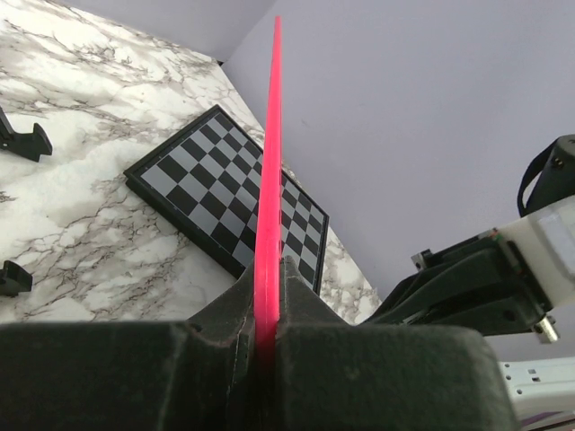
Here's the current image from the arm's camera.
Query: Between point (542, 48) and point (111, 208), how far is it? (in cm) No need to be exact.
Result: 72 cm
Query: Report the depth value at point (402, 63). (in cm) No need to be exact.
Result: 70 cm
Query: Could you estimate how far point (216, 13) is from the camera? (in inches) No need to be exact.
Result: 29 in
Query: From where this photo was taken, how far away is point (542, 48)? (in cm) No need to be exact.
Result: 60 cm
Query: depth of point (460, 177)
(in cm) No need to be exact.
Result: 69 cm
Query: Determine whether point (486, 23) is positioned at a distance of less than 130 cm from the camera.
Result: yep
